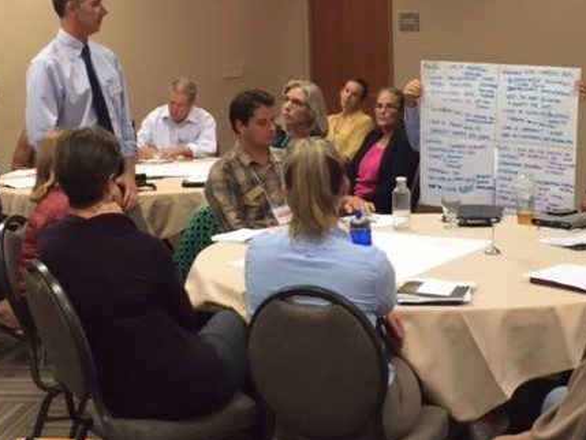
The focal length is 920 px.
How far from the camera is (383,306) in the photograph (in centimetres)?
239

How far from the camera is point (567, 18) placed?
676 cm

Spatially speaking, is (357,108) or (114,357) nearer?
(114,357)

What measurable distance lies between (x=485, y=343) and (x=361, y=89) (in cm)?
370

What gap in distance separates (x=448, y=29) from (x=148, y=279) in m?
5.56

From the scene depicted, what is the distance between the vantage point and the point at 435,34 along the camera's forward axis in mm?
7550

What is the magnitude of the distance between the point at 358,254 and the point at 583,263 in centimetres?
102

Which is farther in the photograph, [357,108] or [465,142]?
[357,108]

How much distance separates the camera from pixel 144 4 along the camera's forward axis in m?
7.65

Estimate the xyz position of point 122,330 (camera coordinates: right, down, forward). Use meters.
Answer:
(-0.45, 0.29, 2.44)

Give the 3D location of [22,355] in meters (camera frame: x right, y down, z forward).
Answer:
(-1.35, 0.68, 4.71)

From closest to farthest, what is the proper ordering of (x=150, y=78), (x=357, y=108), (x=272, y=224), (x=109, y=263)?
(x=109, y=263), (x=272, y=224), (x=357, y=108), (x=150, y=78)

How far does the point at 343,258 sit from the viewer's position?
2.36m

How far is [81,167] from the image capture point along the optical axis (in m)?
2.63

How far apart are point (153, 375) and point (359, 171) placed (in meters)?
2.93

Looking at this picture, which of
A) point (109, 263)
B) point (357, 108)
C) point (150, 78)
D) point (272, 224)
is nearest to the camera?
point (109, 263)

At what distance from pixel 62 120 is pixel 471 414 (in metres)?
2.55

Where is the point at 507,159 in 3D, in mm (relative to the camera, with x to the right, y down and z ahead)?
(946, -268, 4032)

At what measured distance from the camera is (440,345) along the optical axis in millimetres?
2543

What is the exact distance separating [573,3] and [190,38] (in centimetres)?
323

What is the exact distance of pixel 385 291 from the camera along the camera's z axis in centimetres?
237

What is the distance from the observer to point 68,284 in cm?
247
